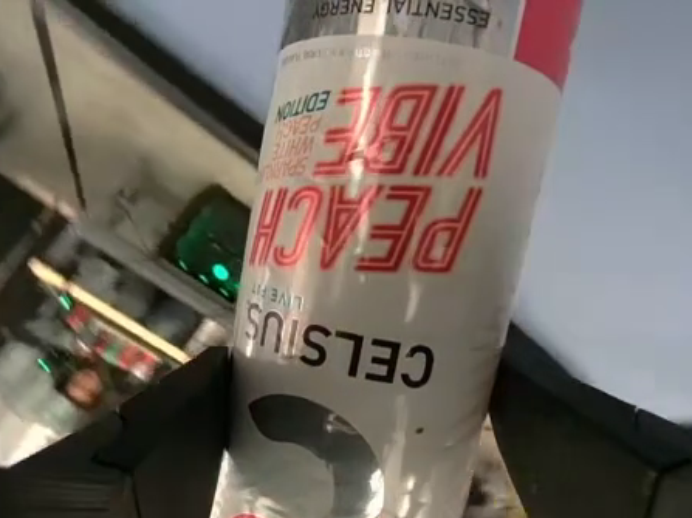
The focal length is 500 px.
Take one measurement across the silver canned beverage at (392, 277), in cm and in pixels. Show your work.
Physical size ≈ 4.5 cm
Opposite edges: (247, 251), (510, 299)
Apparent size = √((510 − 247)² + (299 − 251)²) = 267 px
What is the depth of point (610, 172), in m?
0.19
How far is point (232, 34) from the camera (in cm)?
24.2
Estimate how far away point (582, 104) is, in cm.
16.8
